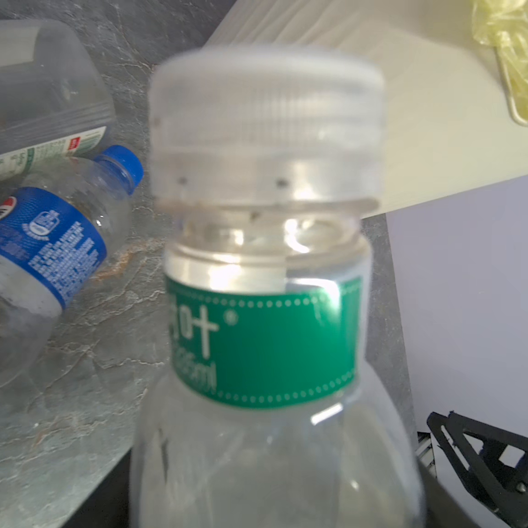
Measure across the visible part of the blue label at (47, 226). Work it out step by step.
Physical size ≈ 4.0 cm
Endpoints: (20, 266), (65, 201)
Size in pixels = sqrt((65 - 20)^2 + (266 - 201)^2) = 79 px
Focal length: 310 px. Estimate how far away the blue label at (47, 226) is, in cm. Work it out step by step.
Distance = focal length * physical size / size in pixels = 310 * 4.0 / 79 = 15.7 cm
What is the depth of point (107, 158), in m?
0.212
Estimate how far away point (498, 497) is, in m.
0.247
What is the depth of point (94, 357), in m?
0.218
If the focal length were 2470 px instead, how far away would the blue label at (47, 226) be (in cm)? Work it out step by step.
Distance = focal length * physical size / size in pixels = 2470 * 4.0 / 79 = 125.1 cm
